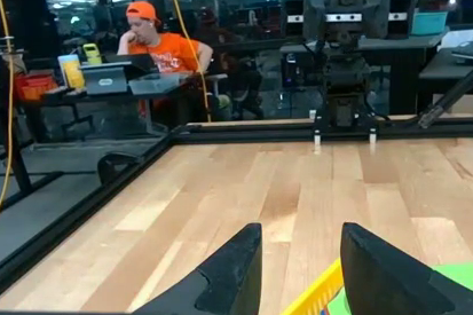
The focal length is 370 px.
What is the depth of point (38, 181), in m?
3.184
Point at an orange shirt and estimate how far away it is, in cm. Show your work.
Position in the image: (174, 57)
Edge pixels: (129, 53), (196, 53)
Size in the image = 196 − 129 = 67 px
Physical size ≈ 47.6 cm
Depth = focal length × physical size ÷ size in the image = 370 × 47.6 ÷ 67 = 262.9 cm
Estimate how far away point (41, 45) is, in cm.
359.5
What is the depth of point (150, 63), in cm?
241.1
